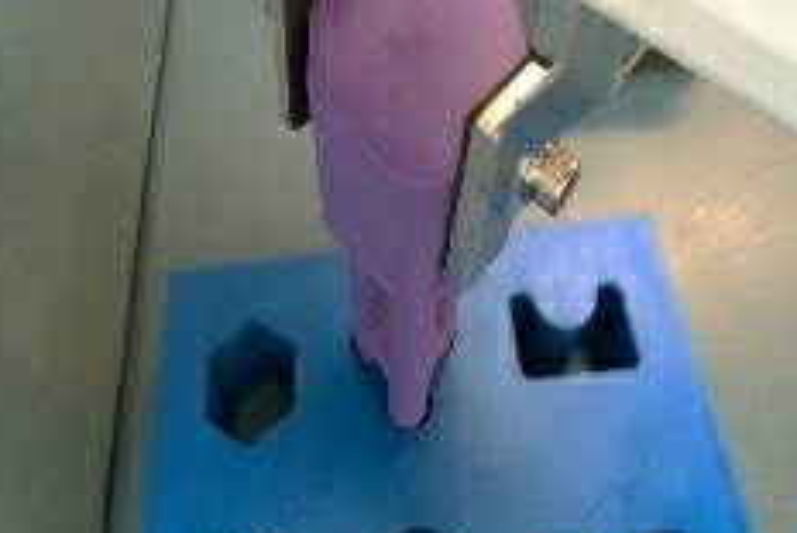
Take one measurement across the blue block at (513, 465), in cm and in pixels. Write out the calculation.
True span ≈ 23.0 cm
Edge pixels: (149, 465), (726, 465)
Span in pixels = 726 - 149 = 577 px
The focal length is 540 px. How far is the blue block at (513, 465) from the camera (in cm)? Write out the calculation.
Depth = focal length · true span / span in pixels = 540 · 23.0 / 577 = 21.5 cm
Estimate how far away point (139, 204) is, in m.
0.331
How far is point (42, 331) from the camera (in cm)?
26.3
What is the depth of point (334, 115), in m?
0.135
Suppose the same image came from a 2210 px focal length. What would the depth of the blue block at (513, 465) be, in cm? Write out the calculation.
Depth = focal length · true span / span in pixels = 2210 · 23.0 / 577 = 88.1 cm
